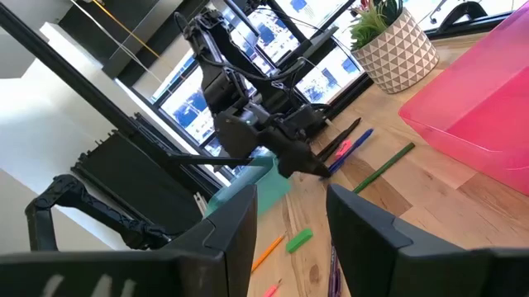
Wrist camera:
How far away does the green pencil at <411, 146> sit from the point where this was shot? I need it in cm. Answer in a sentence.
Looking through the camera, the green pencil at <411, 146> is about 40.5 cm away.
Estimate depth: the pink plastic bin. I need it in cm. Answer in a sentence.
Measured from the camera, the pink plastic bin is 36.0 cm away.
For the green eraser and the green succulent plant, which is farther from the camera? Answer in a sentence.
Given the green eraser and the green succulent plant, the farther one from the lens is the green succulent plant.
